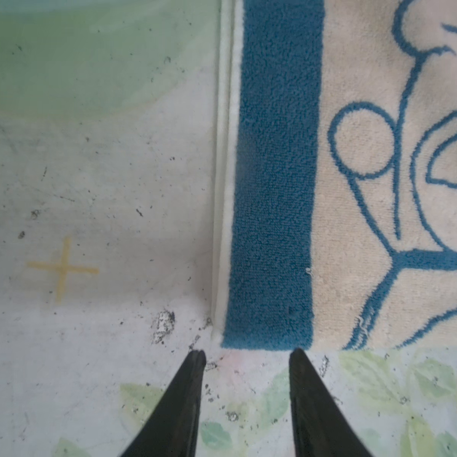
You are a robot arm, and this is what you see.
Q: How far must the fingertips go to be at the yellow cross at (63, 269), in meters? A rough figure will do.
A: about 0.11m
